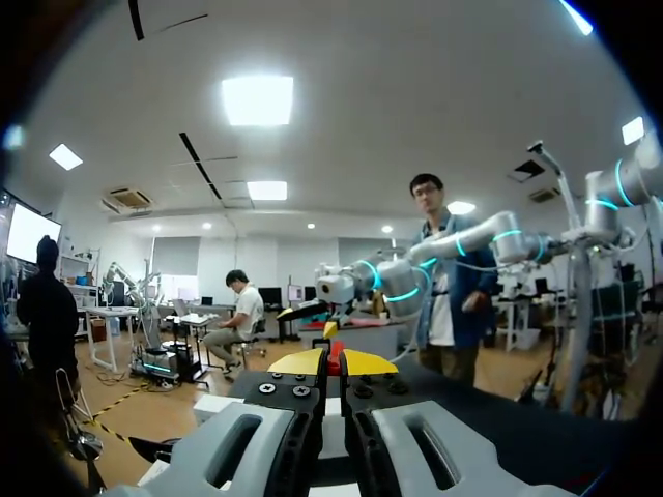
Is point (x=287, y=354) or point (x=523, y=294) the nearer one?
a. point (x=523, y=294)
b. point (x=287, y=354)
a. point (x=523, y=294)
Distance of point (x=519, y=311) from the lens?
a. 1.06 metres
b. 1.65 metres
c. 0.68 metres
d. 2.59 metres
d. 2.59 metres
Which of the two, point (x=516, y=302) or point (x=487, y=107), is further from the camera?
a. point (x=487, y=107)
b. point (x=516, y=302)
b. point (x=516, y=302)
